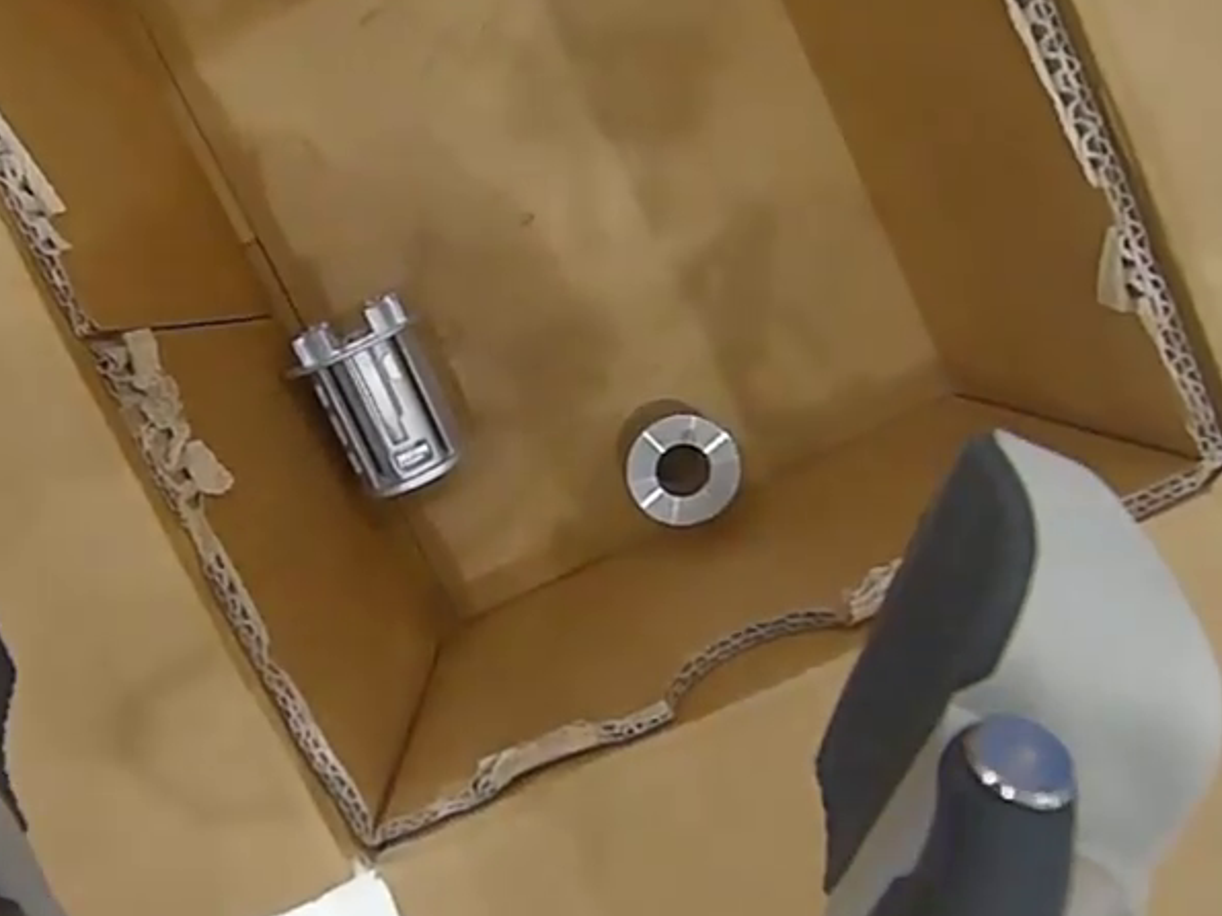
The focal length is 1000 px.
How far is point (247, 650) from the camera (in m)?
0.256
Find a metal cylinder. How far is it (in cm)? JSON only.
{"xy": [378, 385], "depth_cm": 34.7}
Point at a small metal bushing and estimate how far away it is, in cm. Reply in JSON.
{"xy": [680, 469], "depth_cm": 34.4}
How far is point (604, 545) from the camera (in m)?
0.395
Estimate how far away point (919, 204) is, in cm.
31.7
